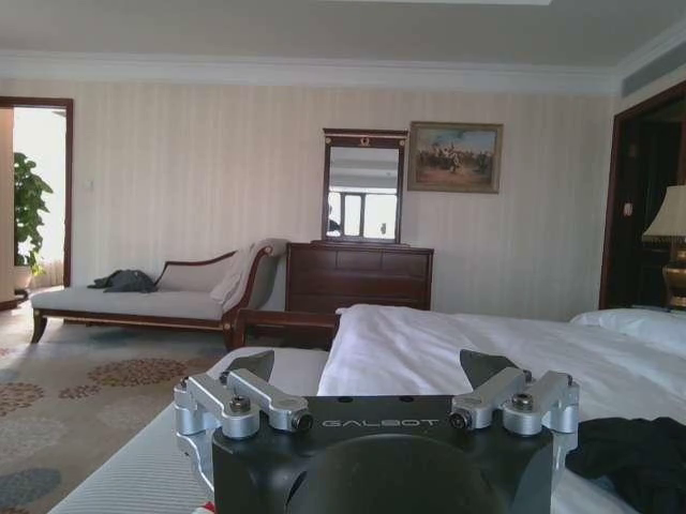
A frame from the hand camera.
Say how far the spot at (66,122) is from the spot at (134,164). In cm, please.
Roughly 74.2 cm
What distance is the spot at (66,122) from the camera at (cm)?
Roughly 387.4 cm
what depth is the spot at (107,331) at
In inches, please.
Roughly 146.1 in
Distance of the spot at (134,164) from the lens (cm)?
Roughly 387.6 cm
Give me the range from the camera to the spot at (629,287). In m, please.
Roughly 3.587 m
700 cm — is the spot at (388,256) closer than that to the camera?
Yes
